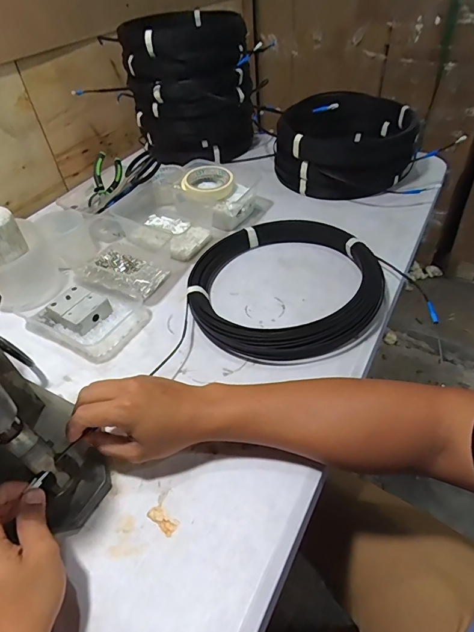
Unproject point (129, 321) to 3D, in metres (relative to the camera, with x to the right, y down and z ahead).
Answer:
(-0.164, 0.008, 0.580)

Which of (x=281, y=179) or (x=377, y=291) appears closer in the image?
(x=377, y=291)

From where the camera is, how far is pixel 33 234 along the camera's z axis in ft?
2.026

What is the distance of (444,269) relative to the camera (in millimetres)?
1635

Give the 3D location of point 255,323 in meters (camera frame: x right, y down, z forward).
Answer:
(0.028, 0.011, 0.559)

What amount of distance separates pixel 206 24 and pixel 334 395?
36.78 inches

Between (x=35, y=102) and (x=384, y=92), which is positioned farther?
(x=384, y=92)

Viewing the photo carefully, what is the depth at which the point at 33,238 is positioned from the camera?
619mm

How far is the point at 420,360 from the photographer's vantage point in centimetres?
135.5

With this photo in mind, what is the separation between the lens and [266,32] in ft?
4.575

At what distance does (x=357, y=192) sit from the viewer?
0.732m

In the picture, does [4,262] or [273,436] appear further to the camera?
[4,262]

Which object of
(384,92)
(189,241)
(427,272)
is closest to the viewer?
(189,241)

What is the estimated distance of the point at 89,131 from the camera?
101.5 centimetres

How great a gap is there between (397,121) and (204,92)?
415 mm

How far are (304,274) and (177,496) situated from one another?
1.253 feet

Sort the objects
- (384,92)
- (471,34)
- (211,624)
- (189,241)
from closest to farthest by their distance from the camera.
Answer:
1. (211,624)
2. (189,241)
3. (471,34)
4. (384,92)

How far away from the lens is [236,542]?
0.352 meters

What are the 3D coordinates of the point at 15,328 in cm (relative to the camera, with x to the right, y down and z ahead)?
(-34.1, 2.0, 59.0)

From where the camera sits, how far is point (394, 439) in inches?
14.21

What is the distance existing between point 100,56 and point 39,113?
23.8cm

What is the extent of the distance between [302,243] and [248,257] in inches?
3.85

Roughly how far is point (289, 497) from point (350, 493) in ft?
0.641
